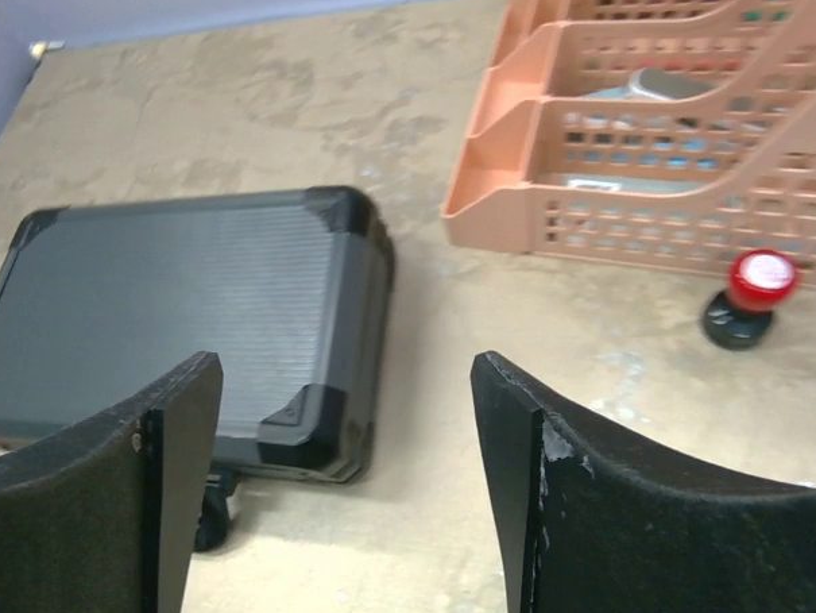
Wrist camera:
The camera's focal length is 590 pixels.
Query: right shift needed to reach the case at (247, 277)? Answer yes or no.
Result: no
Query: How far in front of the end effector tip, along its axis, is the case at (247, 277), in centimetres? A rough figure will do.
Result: 20 cm
